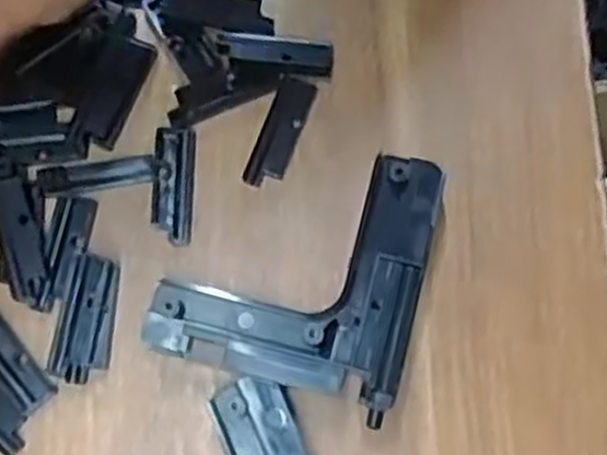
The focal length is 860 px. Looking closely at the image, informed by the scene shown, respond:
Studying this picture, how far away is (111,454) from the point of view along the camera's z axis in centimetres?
24.9

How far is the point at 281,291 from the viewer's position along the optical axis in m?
0.260

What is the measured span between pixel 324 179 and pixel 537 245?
0.221 ft

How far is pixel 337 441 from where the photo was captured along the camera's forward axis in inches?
9.93

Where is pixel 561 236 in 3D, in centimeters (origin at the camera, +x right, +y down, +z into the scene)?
(7.8, 0.3, 26.0)

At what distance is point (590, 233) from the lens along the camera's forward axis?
261mm

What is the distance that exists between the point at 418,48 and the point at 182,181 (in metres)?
0.086

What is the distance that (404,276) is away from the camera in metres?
0.246

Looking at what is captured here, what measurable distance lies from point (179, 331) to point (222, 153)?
0.056m

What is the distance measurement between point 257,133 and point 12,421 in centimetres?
11.2

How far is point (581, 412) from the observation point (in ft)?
0.830

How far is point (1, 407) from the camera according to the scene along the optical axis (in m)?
0.249

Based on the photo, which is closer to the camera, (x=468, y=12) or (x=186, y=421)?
(x=186, y=421)

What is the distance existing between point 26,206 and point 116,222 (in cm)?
2.7

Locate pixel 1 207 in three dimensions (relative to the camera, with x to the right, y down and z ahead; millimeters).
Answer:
(-90, -6, 256)

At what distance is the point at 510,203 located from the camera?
0.860 ft

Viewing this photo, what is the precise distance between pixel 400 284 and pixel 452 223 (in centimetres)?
3.0

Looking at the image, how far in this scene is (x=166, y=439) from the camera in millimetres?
249

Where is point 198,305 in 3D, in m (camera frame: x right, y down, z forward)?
(-0.031, 0.023, 0.253)
